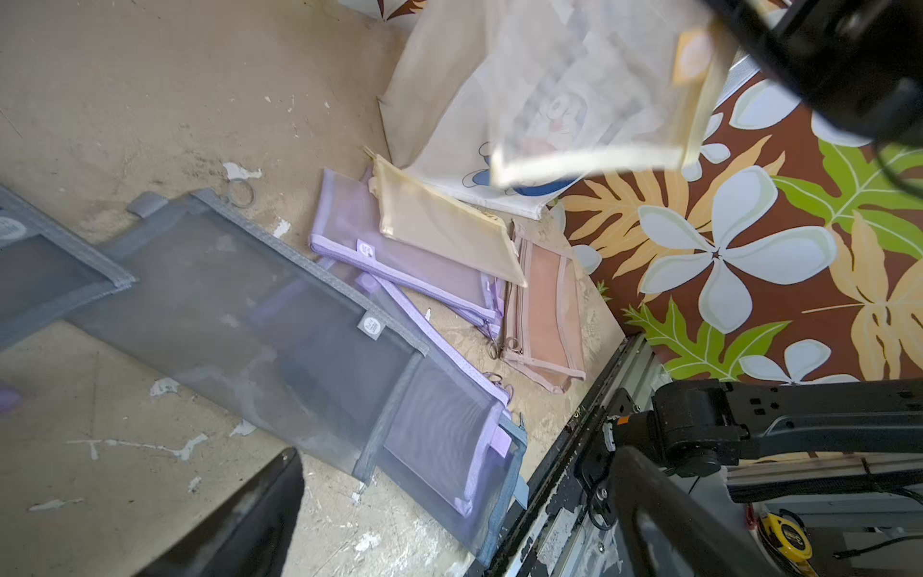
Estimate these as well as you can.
Exercise: find the lateral displacement from the fingertips to the grey pouch at pixel (240, 309).
Answer: Something like 16.5 centimeters to the left.
In the approach direction, what's the distance between the fingertips and the grey pouch at pixel (240, 309)?
Answer: The grey pouch at pixel (240, 309) is 14.7 centimeters ahead.
